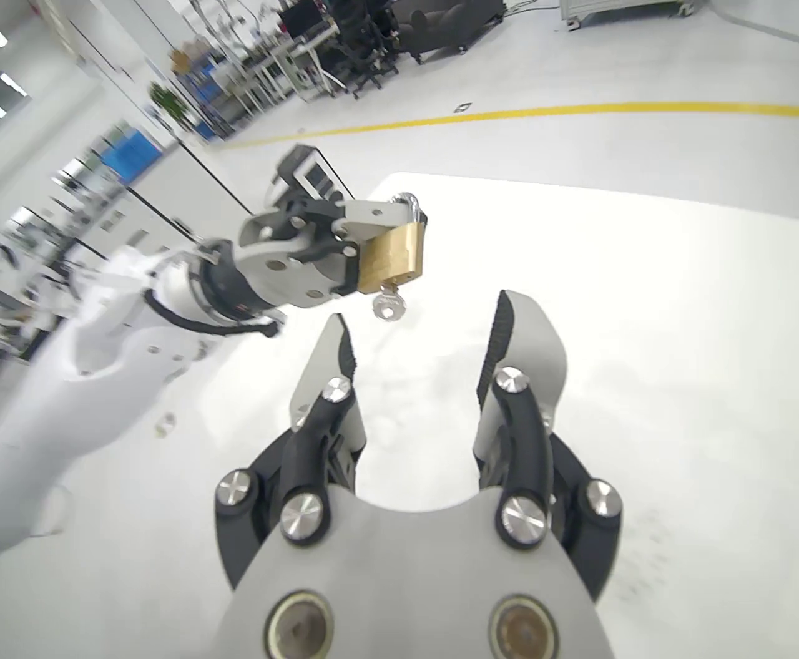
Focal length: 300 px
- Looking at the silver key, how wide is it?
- 22 mm.
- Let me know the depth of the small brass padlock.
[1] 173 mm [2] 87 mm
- 1
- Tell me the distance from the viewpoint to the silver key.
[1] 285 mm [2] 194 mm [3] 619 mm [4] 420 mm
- 2
